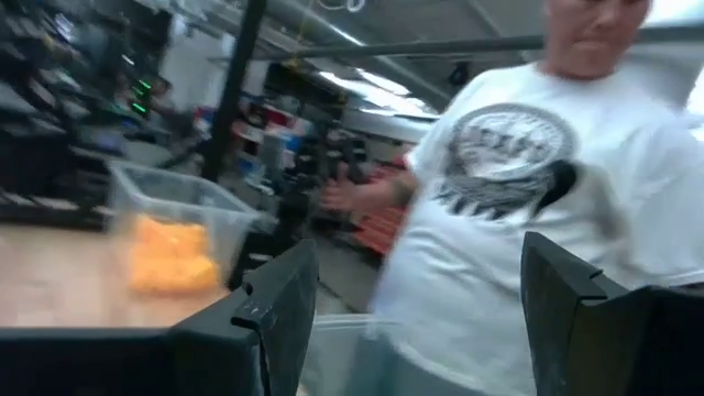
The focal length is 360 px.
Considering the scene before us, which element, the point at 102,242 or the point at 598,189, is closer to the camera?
the point at 598,189

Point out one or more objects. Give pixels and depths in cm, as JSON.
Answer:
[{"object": "person", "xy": [517, 198], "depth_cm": 44.2}]

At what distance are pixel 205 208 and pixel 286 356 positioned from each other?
0.504 m

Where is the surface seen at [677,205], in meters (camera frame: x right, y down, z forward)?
(0.346, 0.004, 0.378)

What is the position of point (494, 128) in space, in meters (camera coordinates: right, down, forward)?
(0.189, -0.100, 0.482)

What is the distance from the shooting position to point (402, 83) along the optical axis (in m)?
5.023

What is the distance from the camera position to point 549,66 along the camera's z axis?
0.501m

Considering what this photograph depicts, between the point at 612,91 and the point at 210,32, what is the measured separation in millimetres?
4843

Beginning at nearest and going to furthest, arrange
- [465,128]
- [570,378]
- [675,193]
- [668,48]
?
[570,378]
[675,193]
[465,128]
[668,48]

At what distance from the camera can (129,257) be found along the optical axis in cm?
52.4

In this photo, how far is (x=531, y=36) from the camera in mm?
3238

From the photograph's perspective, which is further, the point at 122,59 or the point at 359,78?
the point at 359,78

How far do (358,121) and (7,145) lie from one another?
182.88 inches

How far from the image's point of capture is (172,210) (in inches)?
19.86

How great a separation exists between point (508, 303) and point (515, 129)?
223 millimetres

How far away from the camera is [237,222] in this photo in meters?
0.569

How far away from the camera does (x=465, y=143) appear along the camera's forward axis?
0.504m

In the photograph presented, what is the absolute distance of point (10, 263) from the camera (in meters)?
0.480
